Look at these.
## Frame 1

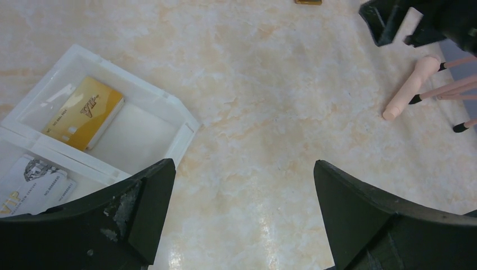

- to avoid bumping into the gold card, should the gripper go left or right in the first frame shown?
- Right
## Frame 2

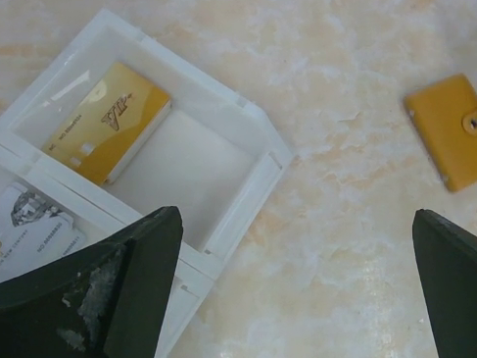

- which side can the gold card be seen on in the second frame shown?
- Left
